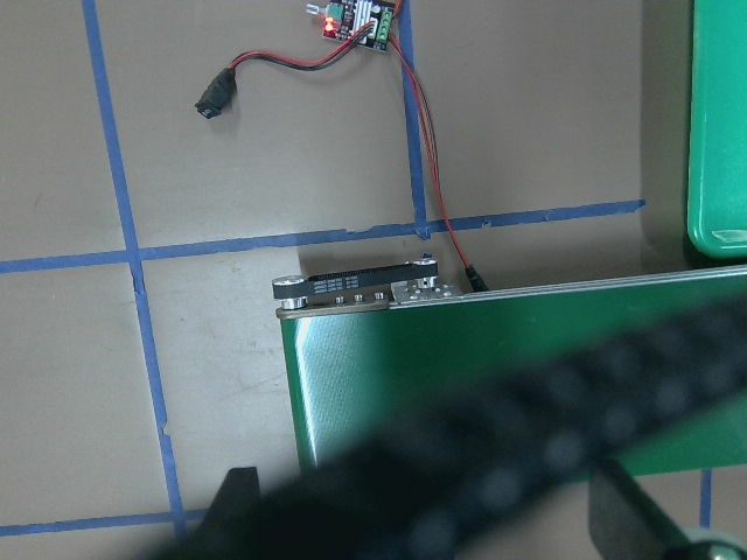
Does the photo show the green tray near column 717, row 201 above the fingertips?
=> yes
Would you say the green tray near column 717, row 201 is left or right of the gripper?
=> right
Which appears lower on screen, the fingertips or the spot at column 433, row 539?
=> the spot at column 433, row 539
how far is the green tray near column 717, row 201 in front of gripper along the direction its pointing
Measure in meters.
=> 0.295 m
